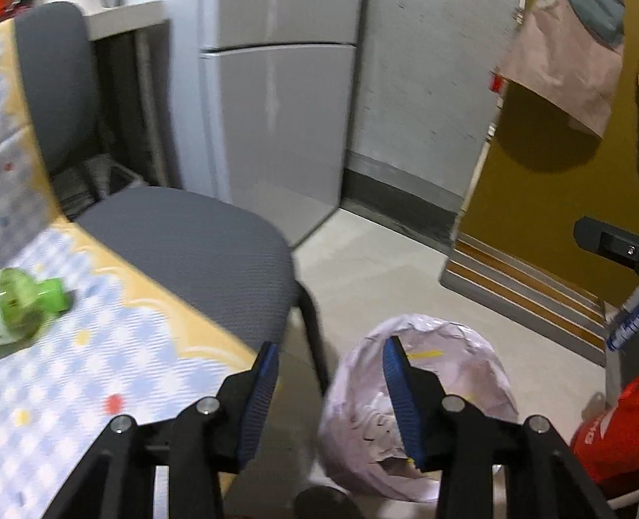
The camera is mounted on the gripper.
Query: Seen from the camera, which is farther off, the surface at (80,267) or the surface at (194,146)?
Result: My answer is the surface at (194,146).
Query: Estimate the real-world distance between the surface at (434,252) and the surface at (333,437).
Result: Just about 80.8 centimetres.
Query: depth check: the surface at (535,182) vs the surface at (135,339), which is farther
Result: The surface at (535,182).
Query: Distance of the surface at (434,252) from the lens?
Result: 97.8 centimetres.
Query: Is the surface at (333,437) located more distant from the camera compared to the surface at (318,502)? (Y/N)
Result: N.
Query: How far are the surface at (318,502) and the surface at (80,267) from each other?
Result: Best guess: 54.0 centimetres.
